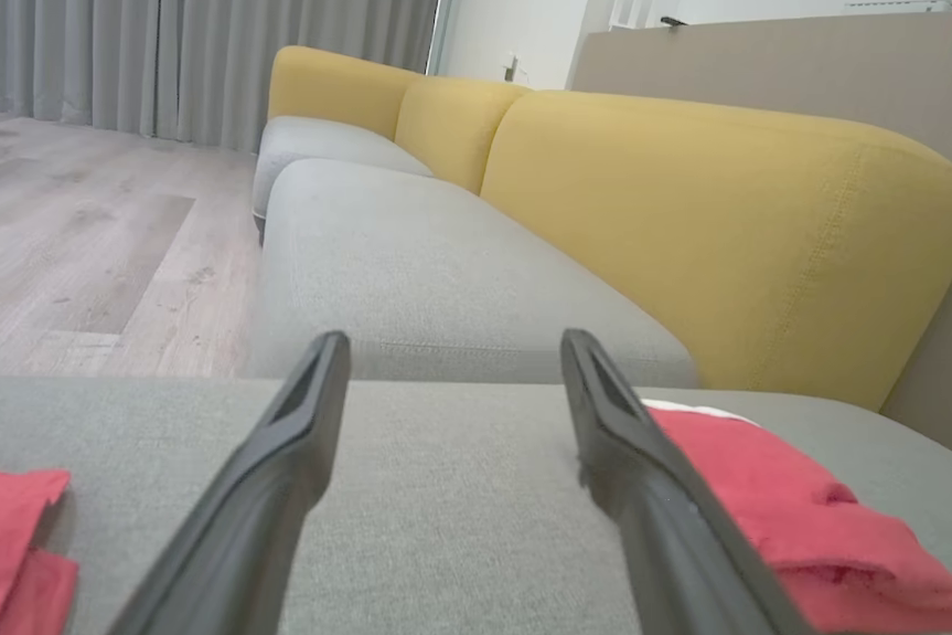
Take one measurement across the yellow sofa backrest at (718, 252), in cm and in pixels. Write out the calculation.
Actual span ~ 42.7 cm
Edges: (701, 377), (738, 109)
Span in pixels = sqrt((738 - 701)**2 + (377 - 109)**2) = 271 px
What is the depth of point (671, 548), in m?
0.066
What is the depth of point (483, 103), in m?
1.703
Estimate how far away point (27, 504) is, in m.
0.186
